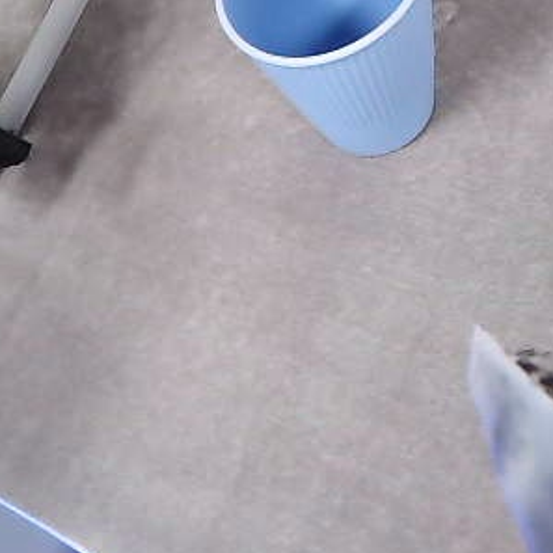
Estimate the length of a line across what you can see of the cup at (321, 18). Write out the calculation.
True span ≈ 7.8 cm
Endpoints: (220, 24), (432, 12)
Span in the image = √((432 - 220)² + (24 - 12)²) = 212 px
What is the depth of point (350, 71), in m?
0.309
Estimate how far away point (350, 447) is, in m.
0.348
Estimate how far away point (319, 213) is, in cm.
39.5
